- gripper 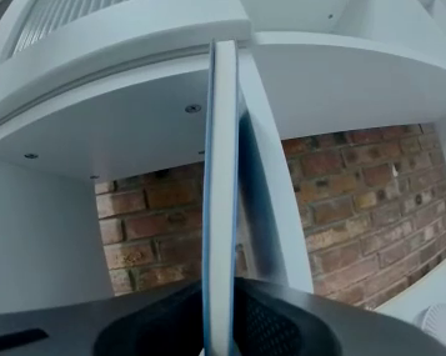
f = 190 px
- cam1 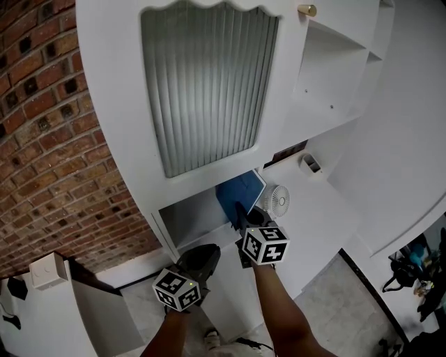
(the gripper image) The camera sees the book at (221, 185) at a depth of 8.2 centimeters.
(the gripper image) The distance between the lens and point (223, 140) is 8.5 centimeters.
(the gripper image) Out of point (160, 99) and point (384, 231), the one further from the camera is point (384, 231).
